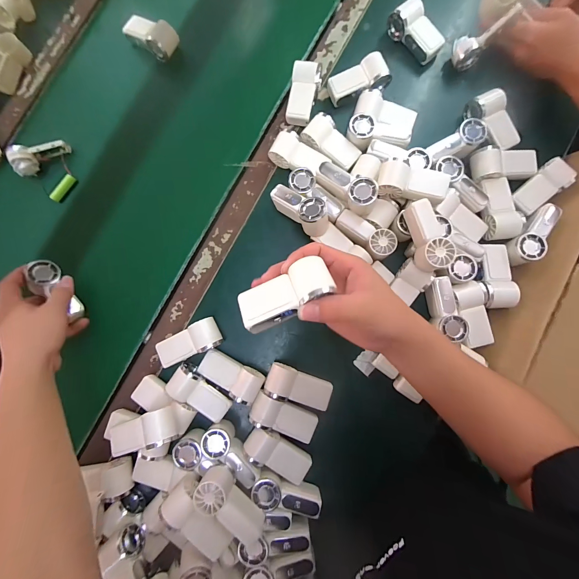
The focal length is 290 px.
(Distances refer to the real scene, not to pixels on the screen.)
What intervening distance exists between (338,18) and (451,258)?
1.483 feet

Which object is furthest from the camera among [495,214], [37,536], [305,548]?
[495,214]

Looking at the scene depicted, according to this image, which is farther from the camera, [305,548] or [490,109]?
[490,109]

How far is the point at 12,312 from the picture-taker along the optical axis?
0.360m

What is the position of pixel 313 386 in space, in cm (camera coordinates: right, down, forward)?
(3.4, 14.0, 41.7)

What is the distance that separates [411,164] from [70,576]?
0.618 metres

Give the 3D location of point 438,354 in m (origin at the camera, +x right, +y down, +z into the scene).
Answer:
(0.159, 0.069, 0.310)

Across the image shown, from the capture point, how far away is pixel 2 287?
0.381 m

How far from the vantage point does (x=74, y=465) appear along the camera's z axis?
1.092ft

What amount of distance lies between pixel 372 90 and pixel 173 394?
53.8cm

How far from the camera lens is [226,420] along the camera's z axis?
1.419ft

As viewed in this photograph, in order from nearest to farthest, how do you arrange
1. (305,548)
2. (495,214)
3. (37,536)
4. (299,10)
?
(37,536), (305,548), (495,214), (299,10)

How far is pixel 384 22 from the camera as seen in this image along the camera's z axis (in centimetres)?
47.8

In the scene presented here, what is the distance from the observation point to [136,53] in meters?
0.516

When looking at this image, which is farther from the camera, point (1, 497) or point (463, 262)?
point (463, 262)

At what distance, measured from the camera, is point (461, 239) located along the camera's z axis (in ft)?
1.400

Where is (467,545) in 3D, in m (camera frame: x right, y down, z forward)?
(0.222, 0.318, 0.361)

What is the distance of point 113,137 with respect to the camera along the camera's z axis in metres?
0.507

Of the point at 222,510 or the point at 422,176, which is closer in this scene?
the point at 222,510

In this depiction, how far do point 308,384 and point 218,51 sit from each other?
0.589 metres

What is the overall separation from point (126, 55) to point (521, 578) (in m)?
0.928

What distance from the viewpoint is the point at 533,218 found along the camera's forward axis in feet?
1.360

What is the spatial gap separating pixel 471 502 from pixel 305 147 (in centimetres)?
53.3
